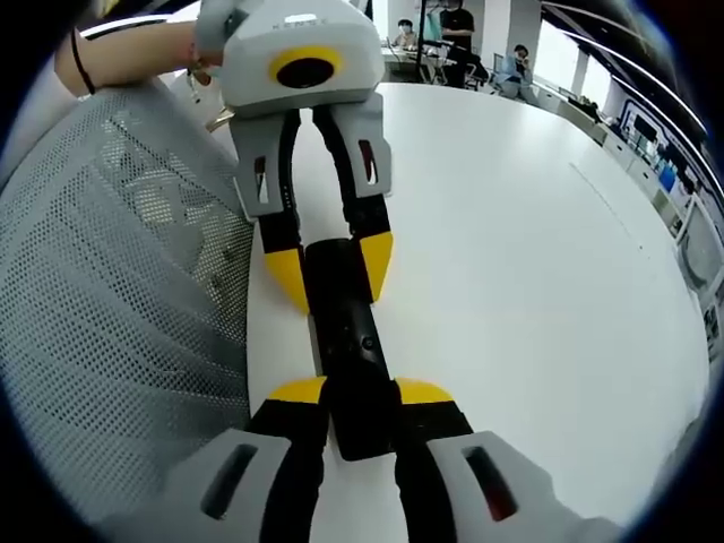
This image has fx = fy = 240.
<question>Looking at this photo, what's the depth of pixel (482,95) in centimeters?</question>
<answer>53.4 centimetres</answer>
<question>Would pixel (454,110) be more than 99 centimetres from the camera in this shot?</question>
<answer>nope</answer>
<question>Which is nearer to us in this shot, pixel (473,86) or pixel (431,414)?</question>
<answer>pixel (431,414)</answer>
<question>If I'm looking through this camera, how far away is pixel (467,189) in centimeters?</question>
<answer>23.3 centimetres</answer>
